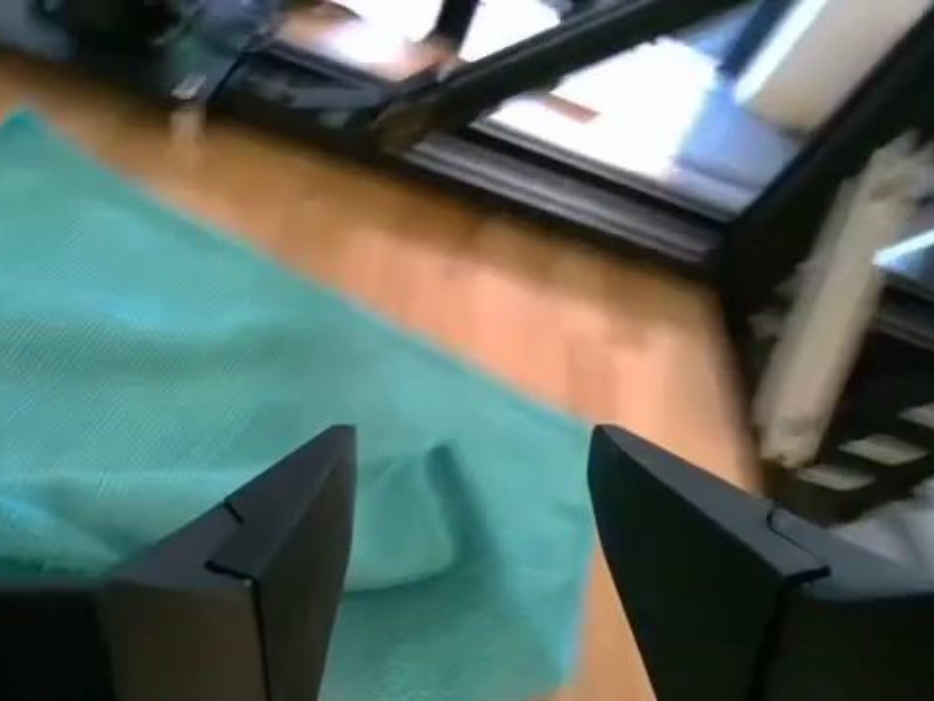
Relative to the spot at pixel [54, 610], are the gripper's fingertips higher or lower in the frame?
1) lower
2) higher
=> 2
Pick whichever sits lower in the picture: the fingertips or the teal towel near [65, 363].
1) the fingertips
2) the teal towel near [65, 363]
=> 1
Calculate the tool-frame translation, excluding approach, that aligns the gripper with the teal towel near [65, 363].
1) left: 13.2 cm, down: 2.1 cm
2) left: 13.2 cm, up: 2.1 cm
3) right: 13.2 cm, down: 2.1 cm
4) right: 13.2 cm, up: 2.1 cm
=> 1
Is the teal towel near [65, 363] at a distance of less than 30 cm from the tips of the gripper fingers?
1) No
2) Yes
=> 2
